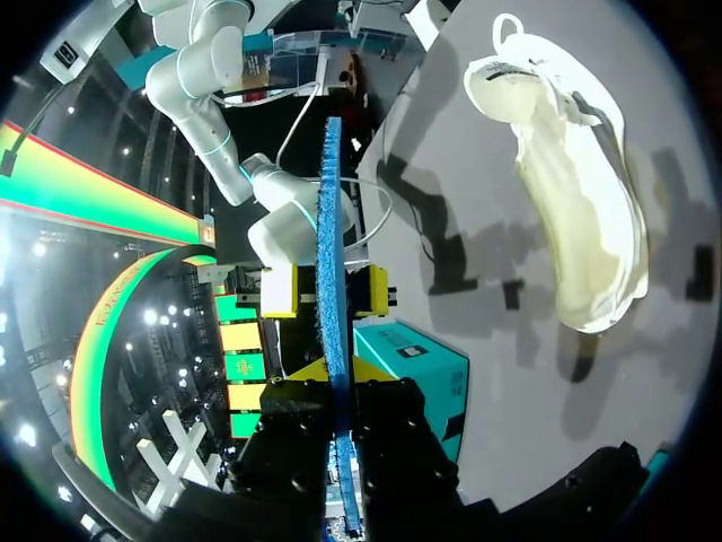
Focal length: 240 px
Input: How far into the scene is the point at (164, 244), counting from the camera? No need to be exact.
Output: 401 cm.
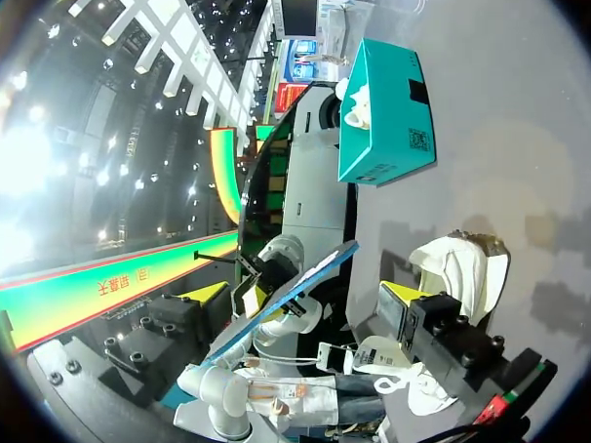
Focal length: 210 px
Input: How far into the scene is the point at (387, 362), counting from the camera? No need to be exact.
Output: 20 cm.
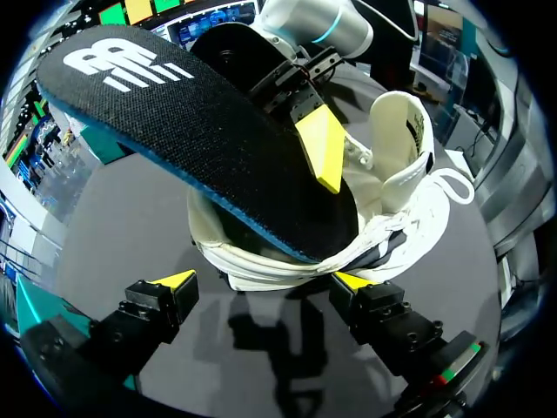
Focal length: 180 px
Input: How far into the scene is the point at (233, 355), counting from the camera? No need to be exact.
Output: 14 cm.
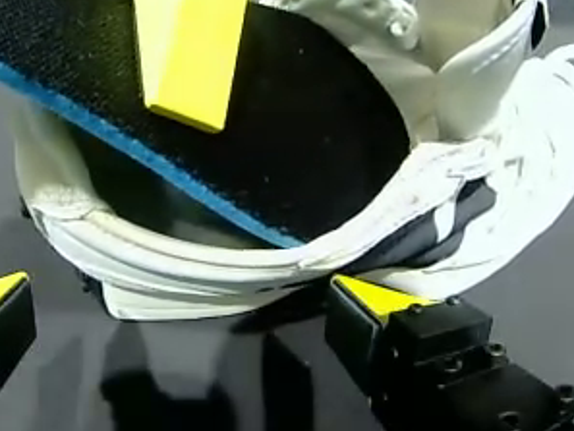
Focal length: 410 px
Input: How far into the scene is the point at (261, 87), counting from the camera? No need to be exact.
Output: 11 cm.
